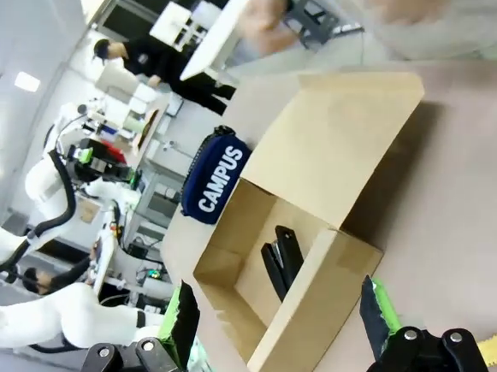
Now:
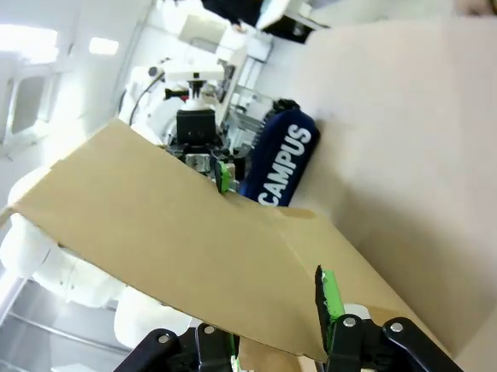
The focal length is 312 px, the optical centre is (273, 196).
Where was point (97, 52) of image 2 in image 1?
[21, 87]
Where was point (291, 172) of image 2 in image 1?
[225, 183]
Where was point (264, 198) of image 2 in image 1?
[203, 204]
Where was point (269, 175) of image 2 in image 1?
[208, 185]
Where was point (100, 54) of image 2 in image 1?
[23, 89]
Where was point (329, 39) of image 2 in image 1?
[256, 86]
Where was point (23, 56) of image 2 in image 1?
out of view
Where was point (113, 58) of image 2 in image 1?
[33, 95]
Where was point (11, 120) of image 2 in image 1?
out of view
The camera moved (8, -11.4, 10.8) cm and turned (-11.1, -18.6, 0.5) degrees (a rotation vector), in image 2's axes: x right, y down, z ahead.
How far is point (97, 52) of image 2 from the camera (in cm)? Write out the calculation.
Same point in image 1: (21, 87)
Lens distortion: too large to triangulate
Estimated depth ≈ 327.9 cm
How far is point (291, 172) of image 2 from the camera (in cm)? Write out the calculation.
Same point in image 1: (225, 183)
Lens distortion: small
Without the rotation = (225, 183) rotated by (11.1, 18.6, -0.5) degrees = (327, 120)
Parallax in y = 120 - 172 = -52 px
Pixels from centre = 120 - 196 = -76 px
Depth = (focal length * move down - pixels from centre * move ahead) / parallax = (312 * (-11.4) - (-76) * 10.8) / (-52) = (-3556.8 - (-820.8)) / (-52) = -2736 / (-52) = 52.6 cm
